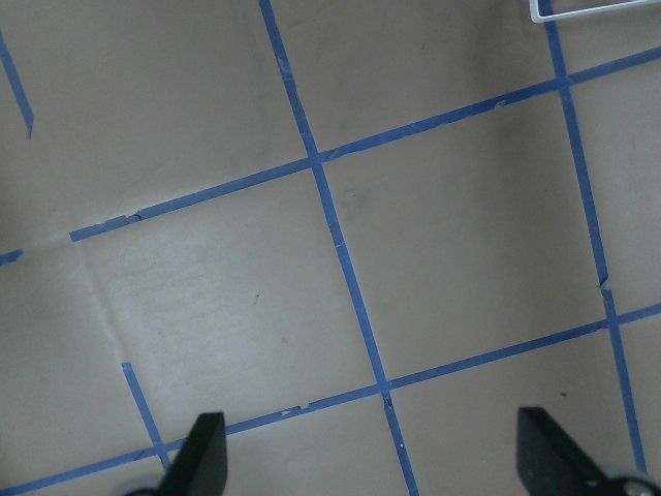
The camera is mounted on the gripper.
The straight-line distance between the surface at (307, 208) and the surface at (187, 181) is 0.117 m.
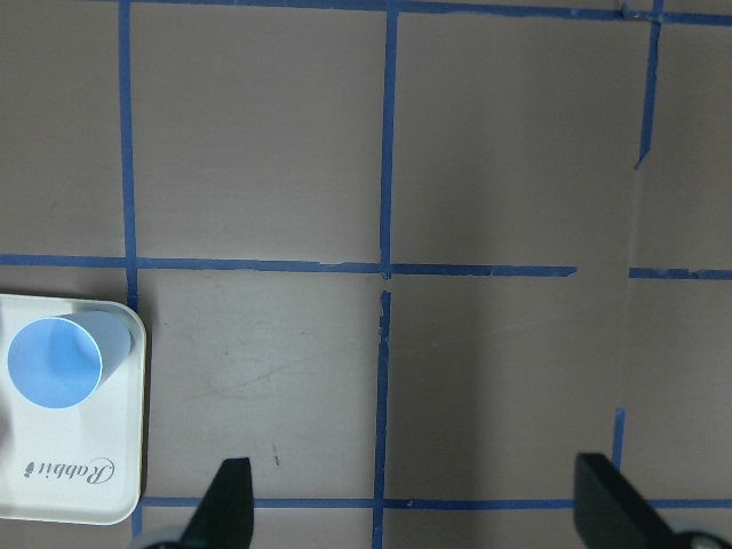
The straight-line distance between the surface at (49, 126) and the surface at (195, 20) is 0.164 m.
